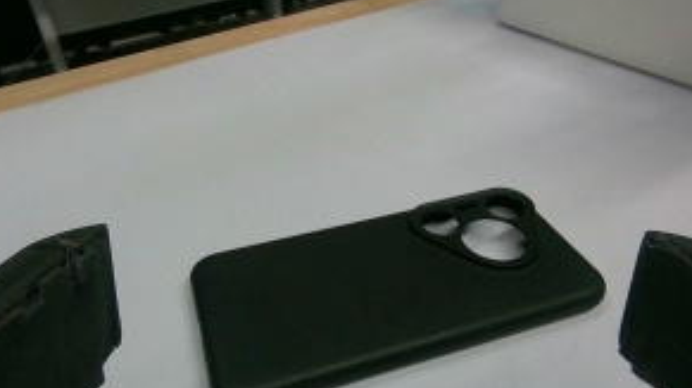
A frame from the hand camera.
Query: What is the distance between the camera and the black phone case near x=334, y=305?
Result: 20.1 cm
